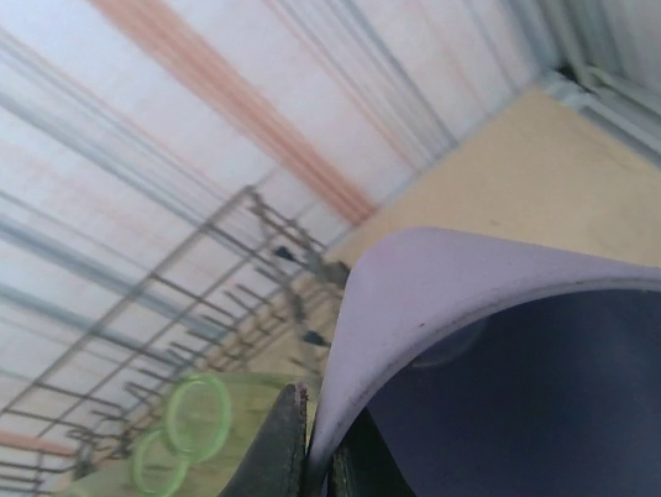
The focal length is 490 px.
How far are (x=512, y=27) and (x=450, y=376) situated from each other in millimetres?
456

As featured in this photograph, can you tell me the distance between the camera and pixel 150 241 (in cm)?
55.5

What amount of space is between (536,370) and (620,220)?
316mm

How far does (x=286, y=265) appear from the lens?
62.2 centimetres

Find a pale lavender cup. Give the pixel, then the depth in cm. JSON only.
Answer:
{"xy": [501, 360], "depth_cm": 16.4}

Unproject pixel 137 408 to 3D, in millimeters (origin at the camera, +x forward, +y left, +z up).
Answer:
(683, 275, -228)

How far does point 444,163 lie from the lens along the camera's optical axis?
56.0cm

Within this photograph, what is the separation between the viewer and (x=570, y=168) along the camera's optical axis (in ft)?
1.501

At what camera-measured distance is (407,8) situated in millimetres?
461

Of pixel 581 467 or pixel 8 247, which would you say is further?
pixel 8 247

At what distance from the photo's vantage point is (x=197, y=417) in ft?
1.124

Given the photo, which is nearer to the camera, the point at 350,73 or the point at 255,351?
the point at 350,73

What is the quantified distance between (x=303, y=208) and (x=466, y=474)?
18.33 inches

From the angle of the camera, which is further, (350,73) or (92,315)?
(92,315)

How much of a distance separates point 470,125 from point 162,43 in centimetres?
34.7

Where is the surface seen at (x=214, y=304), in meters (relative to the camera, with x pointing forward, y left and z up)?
(0.641, 0.154, -0.075)

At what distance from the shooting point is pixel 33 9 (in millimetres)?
374

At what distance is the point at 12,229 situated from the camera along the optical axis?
1.620 ft
